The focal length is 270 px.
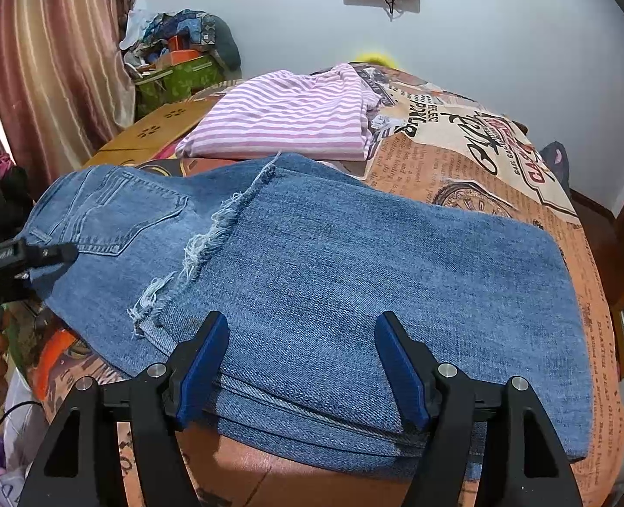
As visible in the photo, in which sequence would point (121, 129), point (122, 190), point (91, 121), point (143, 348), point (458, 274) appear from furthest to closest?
point (121, 129) → point (91, 121) → point (122, 190) → point (458, 274) → point (143, 348)

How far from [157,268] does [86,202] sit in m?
0.18

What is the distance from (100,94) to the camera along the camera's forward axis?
40.85 inches

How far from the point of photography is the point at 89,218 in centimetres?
18.9

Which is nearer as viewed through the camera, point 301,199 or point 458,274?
point 458,274

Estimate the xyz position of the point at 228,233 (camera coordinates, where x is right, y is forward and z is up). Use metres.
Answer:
(-0.051, 0.157, 0.012)

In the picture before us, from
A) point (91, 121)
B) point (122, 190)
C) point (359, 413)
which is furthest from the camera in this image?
point (91, 121)

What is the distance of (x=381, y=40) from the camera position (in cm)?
110.5

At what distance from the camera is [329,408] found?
94mm

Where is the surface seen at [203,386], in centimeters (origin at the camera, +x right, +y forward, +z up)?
(-3.6, 7.8, -4.6)

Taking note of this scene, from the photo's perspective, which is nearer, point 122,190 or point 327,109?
point 122,190

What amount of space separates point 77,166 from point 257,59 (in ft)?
4.29

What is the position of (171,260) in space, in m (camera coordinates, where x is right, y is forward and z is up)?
(-0.090, 0.157, -0.004)

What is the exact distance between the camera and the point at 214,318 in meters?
0.10

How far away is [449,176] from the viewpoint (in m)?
0.31

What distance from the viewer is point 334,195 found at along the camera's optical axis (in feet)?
0.56

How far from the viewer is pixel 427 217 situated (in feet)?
0.53

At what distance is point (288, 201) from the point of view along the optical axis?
0.559 feet

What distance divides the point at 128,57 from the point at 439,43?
194.2 centimetres

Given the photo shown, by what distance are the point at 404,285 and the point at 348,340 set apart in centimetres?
4.4

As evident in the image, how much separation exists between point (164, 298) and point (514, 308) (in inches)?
7.99

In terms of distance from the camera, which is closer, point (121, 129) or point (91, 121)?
point (91, 121)

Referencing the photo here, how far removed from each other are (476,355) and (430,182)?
249 millimetres
